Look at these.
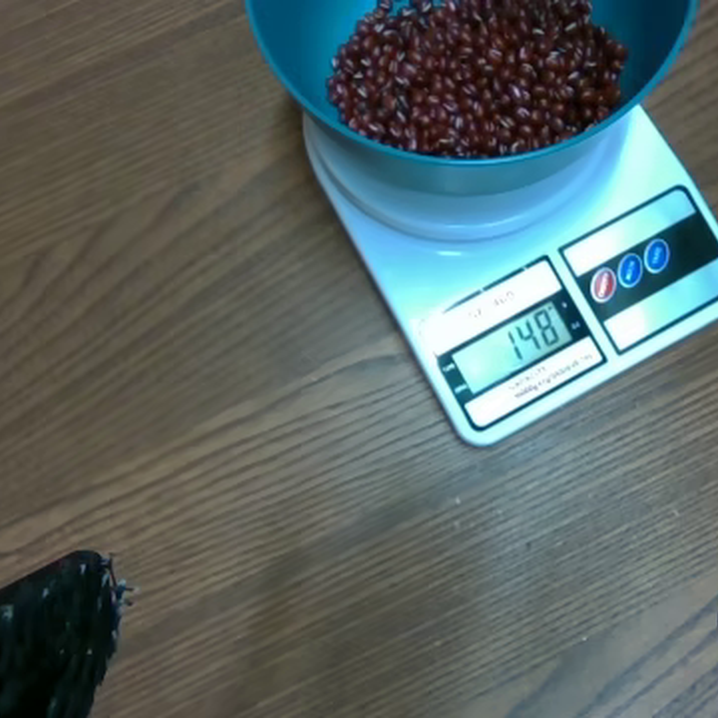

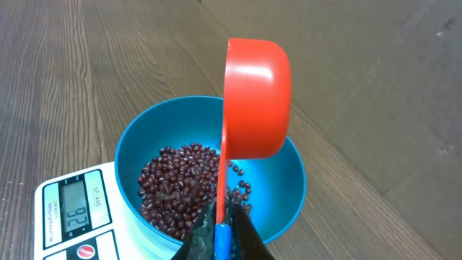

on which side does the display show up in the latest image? left
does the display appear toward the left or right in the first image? right
